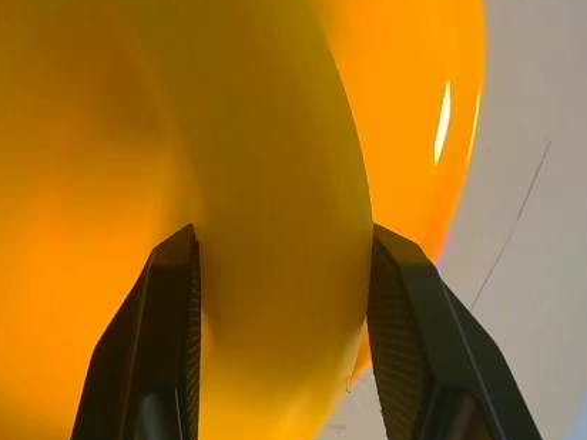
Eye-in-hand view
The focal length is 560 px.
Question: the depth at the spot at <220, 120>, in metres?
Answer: I'd say 0.099 m.

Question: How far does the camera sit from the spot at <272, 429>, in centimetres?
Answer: 11.8 cm from the camera.

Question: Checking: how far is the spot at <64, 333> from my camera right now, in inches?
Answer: The camera is 5.5 in from the spot at <64, 333>.

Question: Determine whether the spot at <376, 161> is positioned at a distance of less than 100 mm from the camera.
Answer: No.

